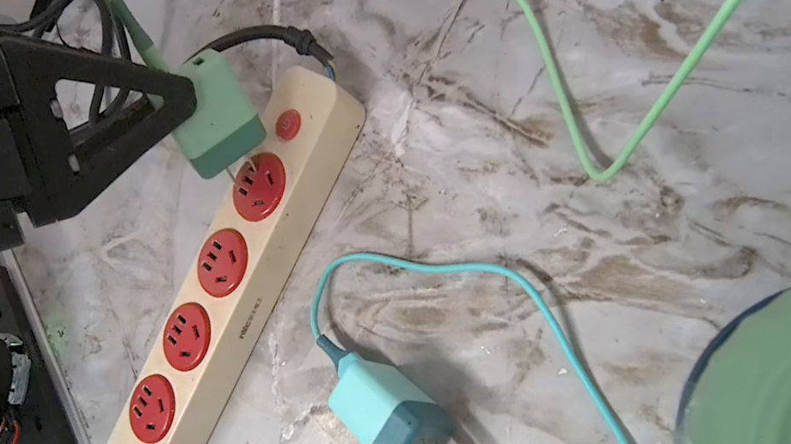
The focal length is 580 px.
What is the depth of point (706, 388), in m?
0.136
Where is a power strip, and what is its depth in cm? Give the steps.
Location: (313, 118)
Opposite edges: (193, 272), (272, 309)
Span in the image = sqrt((272 - 193)^2 + (309 - 272)^2) = 87 px
True span: about 4.8 cm
Distance from the camera = focal length * true span / span in the image = 580 * 4.8 / 87 = 32.0 cm
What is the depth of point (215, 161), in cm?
29.4
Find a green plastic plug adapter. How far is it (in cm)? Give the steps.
Location: (221, 132)
Opposite edges: (173, 136), (244, 92)
Span in the image = sqrt((244 - 173)^2 + (136 - 92)^2) = 84 px
True span: about 4.0 cm
Distance from the camera = focal length * true span / span in the image = 580 * 4.0 / 84 = 27.6 cm
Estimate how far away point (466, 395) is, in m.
0.269
